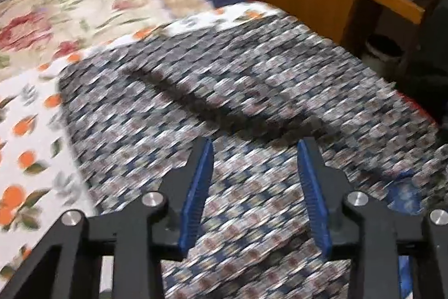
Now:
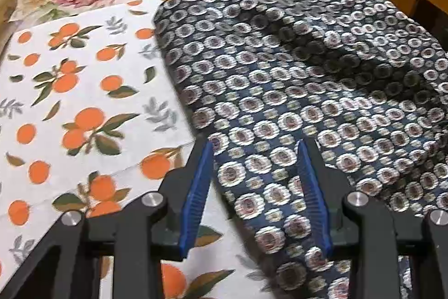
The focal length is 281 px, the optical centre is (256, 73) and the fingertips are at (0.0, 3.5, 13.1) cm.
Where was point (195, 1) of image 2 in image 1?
[88, 68]
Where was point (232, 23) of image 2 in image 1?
[124, 86]
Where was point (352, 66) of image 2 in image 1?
[241, 121]
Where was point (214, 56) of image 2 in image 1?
[104, 129]
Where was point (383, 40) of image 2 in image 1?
[290, 73]
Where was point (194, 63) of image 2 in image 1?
[86, 138]
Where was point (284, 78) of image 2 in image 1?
[169, 145]
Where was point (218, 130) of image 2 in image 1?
[109, 206]
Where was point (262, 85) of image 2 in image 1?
[147, 156]
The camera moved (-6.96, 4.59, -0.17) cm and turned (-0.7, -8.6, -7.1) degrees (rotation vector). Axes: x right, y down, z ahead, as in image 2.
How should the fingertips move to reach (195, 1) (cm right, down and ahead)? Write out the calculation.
In image 1: (88, 68)
Lens distortion: too large to triangulate
Depth ~ 28.8 cm
Right of the camera ~ -6.5 cm
Down from the camera ~ -7.7 cm
Offset = (right, down, depth) - fingertips = (-6.5, -7.7, 28.8) - (0.0, 3.5, 13.1) = (-6.5, -11.2, 15.7) cm
Between the fingers? no
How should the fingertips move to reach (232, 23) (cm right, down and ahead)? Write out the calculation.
In image 1: (124, 86)
Lens distortion: too large to triangulate
Depth ~ 28.0 cm
Right of the camera = (x - centre x) * depth / focal length = (232 - 256) * 28.0 / 281 = -2.4 cm
Down from the camera = (y - centre y) * depth / focal length = (23 - 73) * 28.0 / 281 = -5.0 cm
Offset = (right, down, depth) - fingertips = (-2.4, -5.0, 28.0) - (0.0, 3.5, 13.1) = (-2.4, -8.5, 14.9) cm
Between the fingers? no
